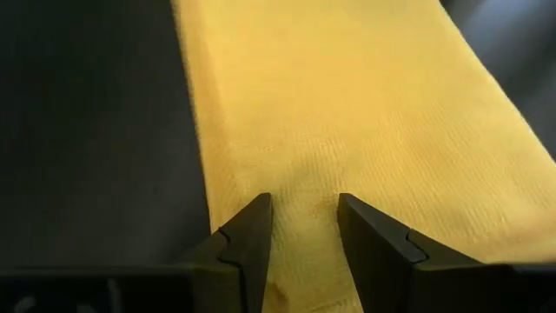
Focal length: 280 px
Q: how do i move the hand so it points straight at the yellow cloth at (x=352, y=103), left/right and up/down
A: Right: 0.023 m / up: 0.035 m
